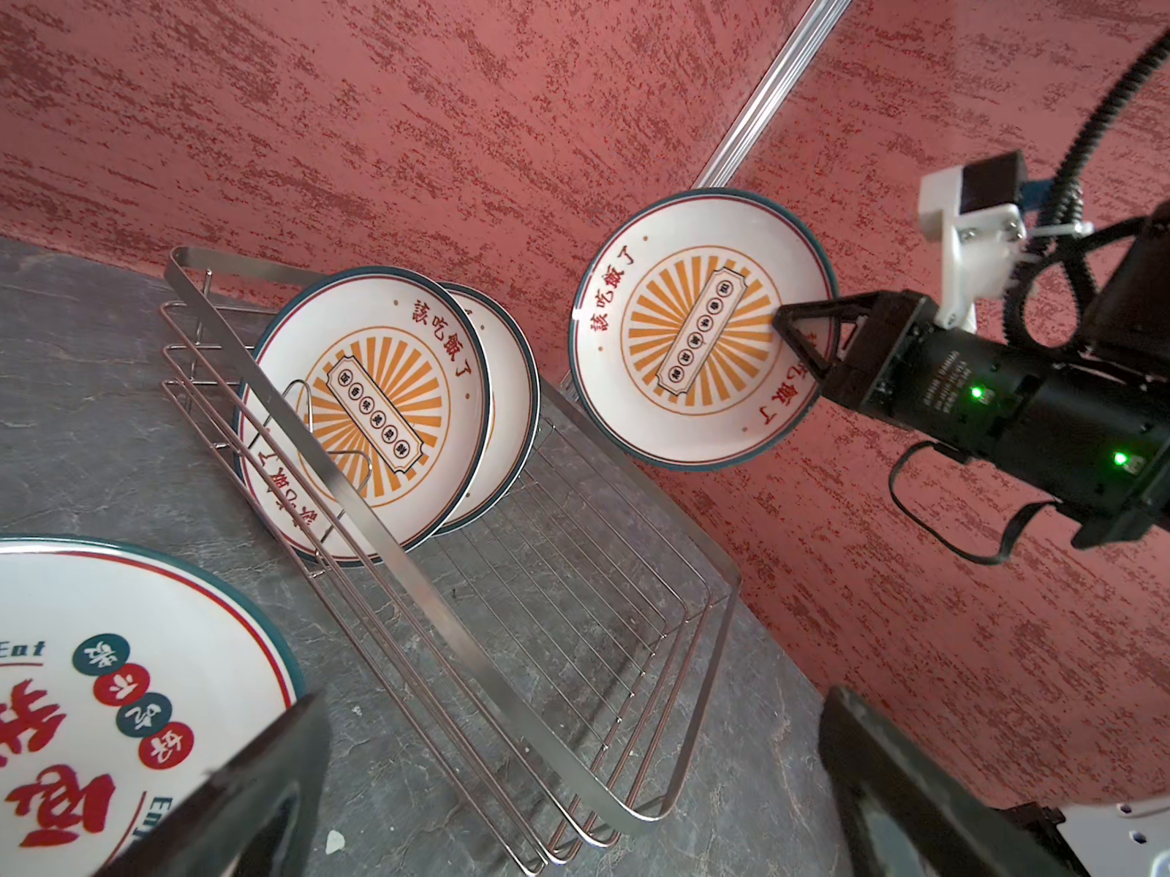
Scanning sideways across the image, starting from which edge, right or left, would the red-character plate at 80,671 turn up sooner? Left.
Should a planner that only sees the right half of the picture be able to grasp the red-character plate at 80,671? No.
